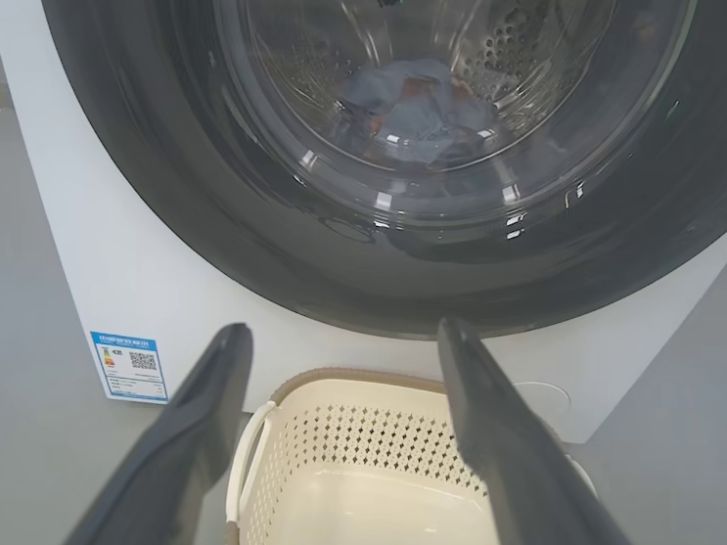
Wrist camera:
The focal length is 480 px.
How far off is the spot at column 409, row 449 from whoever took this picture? 0.507 meters, roughly.
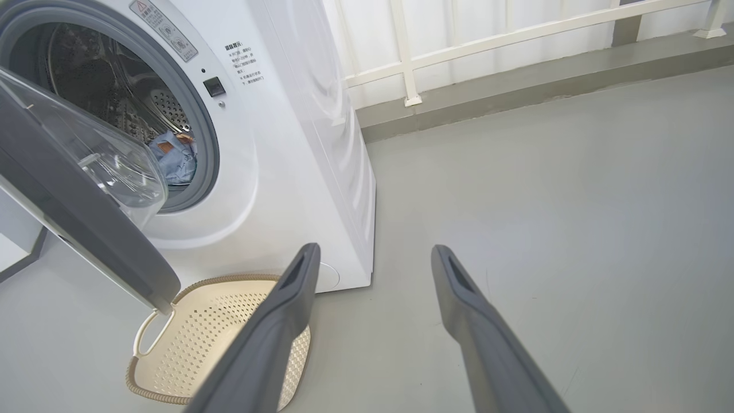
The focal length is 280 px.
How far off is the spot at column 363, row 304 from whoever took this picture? 0.537 meters, roughly.
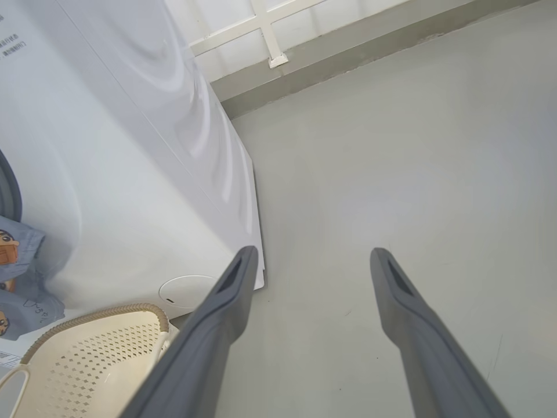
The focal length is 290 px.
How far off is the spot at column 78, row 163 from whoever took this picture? 0.291 meters, roughly.
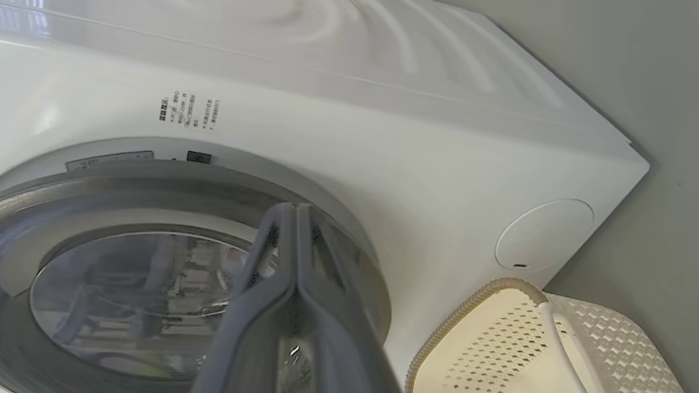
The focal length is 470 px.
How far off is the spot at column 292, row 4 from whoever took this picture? 0.475 meters, roughly.
